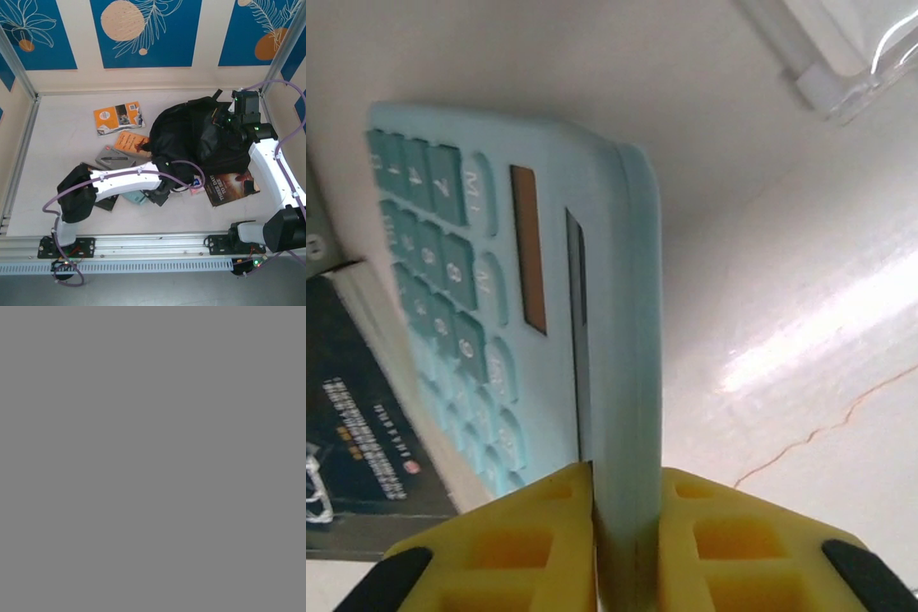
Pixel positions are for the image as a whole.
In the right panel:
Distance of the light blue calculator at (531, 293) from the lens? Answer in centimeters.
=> around 9.7 cm
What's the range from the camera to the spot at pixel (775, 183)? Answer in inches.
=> around 5.2 in
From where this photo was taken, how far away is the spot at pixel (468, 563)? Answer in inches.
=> around 2.4 in
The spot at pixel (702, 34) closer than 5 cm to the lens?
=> nope
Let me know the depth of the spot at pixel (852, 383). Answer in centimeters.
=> around 14.7 cm
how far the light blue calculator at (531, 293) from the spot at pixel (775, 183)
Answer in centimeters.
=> around 7.5 cm
